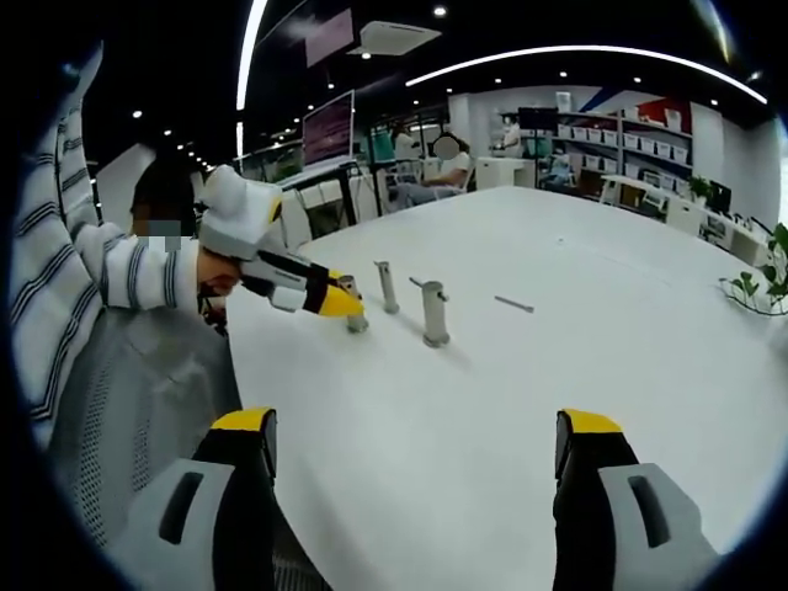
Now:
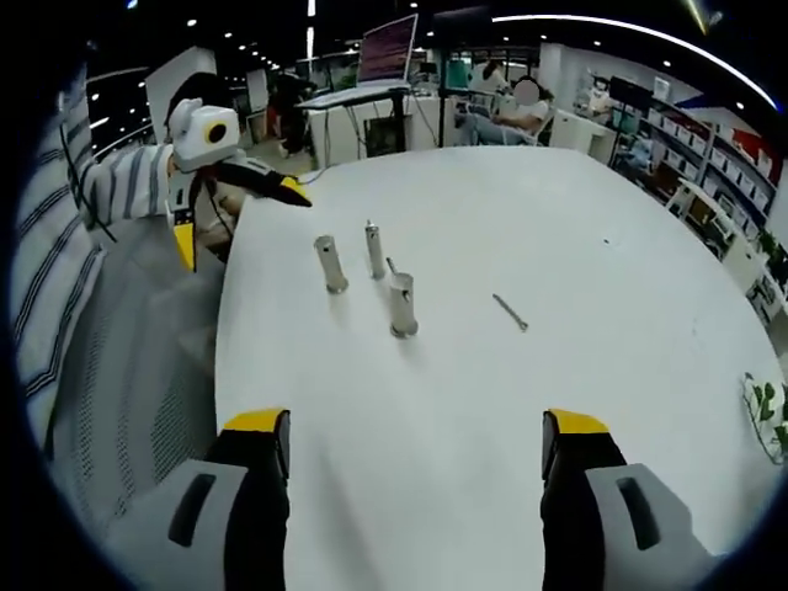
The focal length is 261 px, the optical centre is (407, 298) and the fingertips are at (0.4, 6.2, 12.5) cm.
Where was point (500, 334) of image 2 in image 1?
[515, 325]
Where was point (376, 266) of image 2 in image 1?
[390, 303]
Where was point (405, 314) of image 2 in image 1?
[439, 321]
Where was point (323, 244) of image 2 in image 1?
[344, 282]
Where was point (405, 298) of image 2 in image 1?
[440, 298]
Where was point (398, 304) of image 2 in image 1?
[431, 311]
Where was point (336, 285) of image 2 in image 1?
[357, 325]
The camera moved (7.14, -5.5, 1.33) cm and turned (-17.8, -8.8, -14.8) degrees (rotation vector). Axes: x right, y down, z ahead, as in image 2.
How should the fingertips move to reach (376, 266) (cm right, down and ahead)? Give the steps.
Same point in image 1: (390, 303)
Lens distortion: small
Corrected for the turn = (390, 303) rotated by (17.8, 8.8, 14.8) degrees = (440, 221)
Shift in x = 440 - 376 = 64 px
Pixels from centre = 440 - 407 = 33 px
Depth = (focal length × move right - pixels from centre × move ahead) / shift = (261 × 7.14 - 33 × 1.33) / 64 = (1863.54 - 43.89) / 64 = 1819.65 / 64 = 28.4 cm
Right of the camera = (x - centre x) × depth / focal length = (376 - 407) × 28.4 / 261 = -3.4 cm
Down from the camera = (y - centre y) × depth / focal length = (266 - 298) × 28.4 / 261 = -3.5 cm
Offset = (right, down, depth) - fingertips = (-3.4, -3.5, 28.4) - (0.4, 6.2, 12.5) = (-3.8, -9.7, 15.9) cm
Between the fingers? no
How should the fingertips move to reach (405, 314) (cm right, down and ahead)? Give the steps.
Same point in image 1: (439, 321)
Lens distortion: small
Corrected for the turn = (439, 321) rotated by (17.8, 8.8, 14.8) degrees = (485, 252)
Shift in x = 485 - 405 = 80 px
Pixels from centre = 485 - 407 = 78 px
Depth = (focal length × move right - pixels from centre × move ahead) / shift = (261 × 7.14 - 78 × 1.33) / 80 = (1863.54 - 103.74) / 80 = 1759.8 / 80 = 22.0 cm
Right of the camera = (x - centre x) × depth / focal length = (405 - 407) × 22.0 / 261 = -0.2 cm
Down from the camera = (y - centre y) × depth / focal length = (314 - 298) × 22.0 / 261 = 1.3 cm
Offset = (right, down, depth) - fingertips = (-0.2, 1.3, 22.0) - (0.4, 6.2, 12.5) = (-0.6, -4.9, 9.5) cm
Between the fingers? no
